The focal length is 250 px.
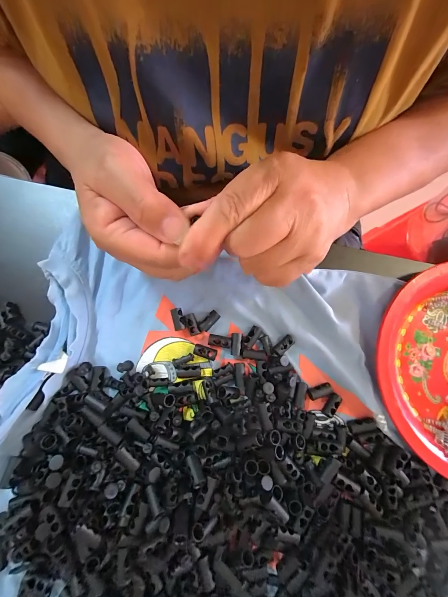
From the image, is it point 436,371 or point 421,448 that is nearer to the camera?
point 421,448

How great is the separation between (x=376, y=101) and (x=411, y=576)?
1.077 ft

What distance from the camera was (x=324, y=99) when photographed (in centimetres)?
16.7

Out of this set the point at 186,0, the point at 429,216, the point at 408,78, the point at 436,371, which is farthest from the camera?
the point at 429,216

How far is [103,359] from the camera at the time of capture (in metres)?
0.200

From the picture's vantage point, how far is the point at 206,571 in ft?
0.540

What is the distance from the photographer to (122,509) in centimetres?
16.2

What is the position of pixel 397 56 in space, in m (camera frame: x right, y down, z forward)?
(0.105, -0.147, 0.151)

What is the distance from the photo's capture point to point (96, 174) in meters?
0.143

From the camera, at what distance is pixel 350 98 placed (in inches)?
6.63

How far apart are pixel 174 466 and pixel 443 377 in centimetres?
21.8

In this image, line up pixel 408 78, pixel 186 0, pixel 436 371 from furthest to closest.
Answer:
pixel 436 371 → pixel 408 78 → pixel 186 0

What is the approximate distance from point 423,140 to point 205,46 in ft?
0.574

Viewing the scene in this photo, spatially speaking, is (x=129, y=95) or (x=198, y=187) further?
(x=198, y=187)

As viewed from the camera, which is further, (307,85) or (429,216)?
(429,216)

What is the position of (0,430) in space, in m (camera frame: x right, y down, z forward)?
(-0.155, 0.092, 0.174)

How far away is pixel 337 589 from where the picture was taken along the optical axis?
16.5 cm

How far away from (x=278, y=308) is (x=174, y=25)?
193 millimetres

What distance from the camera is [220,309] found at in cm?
20.9

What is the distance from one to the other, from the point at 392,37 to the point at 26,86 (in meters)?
0.270

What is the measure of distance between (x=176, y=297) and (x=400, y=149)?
21.0 cm

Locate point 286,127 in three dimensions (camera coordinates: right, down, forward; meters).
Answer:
(0.045, -0.124, 0.182)

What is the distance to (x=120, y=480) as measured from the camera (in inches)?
6.59
